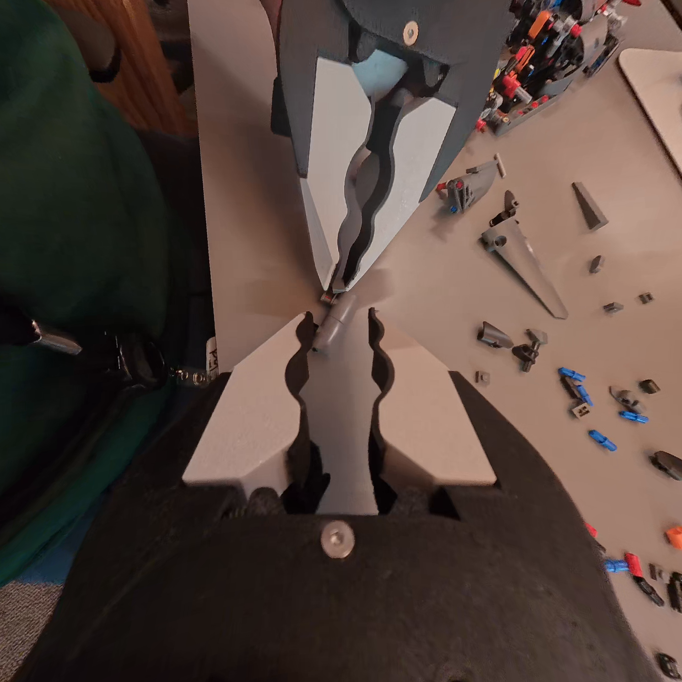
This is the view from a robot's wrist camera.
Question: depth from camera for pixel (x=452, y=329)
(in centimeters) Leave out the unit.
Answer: 19.8

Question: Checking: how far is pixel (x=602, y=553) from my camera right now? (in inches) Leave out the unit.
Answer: 6.6

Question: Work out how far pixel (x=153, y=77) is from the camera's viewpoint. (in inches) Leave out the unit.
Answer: 21.0

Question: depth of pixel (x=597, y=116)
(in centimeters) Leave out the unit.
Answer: 28.7

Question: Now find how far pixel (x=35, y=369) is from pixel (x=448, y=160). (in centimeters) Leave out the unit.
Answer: 19.8

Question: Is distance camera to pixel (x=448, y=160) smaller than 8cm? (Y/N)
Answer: N.

